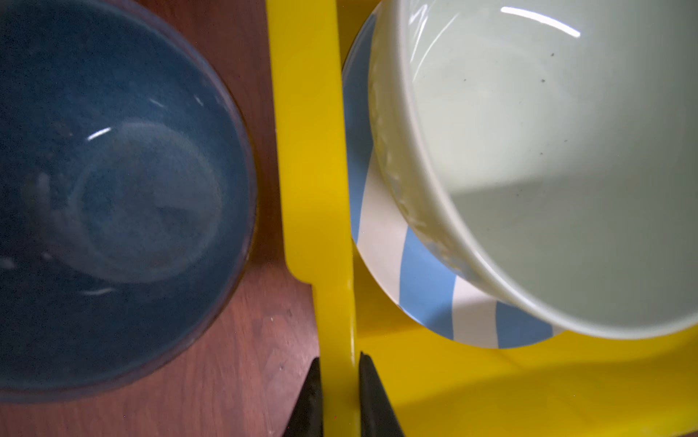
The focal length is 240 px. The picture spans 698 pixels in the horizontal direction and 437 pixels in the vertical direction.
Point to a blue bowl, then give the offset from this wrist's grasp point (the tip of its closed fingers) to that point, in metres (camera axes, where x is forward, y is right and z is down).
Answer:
(113, 189), offset (0.045, -0.129, -0.071)

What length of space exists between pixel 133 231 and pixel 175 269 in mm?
31

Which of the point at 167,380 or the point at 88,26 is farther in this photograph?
the point at 167,380

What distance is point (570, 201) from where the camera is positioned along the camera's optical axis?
11.4 centimetres

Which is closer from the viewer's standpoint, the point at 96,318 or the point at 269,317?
the point at 96,318

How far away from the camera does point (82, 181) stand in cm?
13.6

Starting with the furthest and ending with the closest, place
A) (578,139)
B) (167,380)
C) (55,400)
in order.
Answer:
(167,380)
(578,139)
(55,400)

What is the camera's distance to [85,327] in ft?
0.374

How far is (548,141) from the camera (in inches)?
4.56

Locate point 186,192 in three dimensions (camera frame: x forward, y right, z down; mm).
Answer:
(146, -93, -19)

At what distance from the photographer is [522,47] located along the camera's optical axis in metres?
0.112

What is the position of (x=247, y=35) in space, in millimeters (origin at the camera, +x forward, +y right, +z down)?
(155, -61, -113)

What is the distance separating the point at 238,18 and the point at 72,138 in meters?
0.112

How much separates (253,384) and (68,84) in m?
0.183

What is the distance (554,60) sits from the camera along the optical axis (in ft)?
0.365

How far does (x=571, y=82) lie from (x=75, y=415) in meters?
0.317

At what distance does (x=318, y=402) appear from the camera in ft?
0.234

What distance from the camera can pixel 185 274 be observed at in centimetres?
14.4
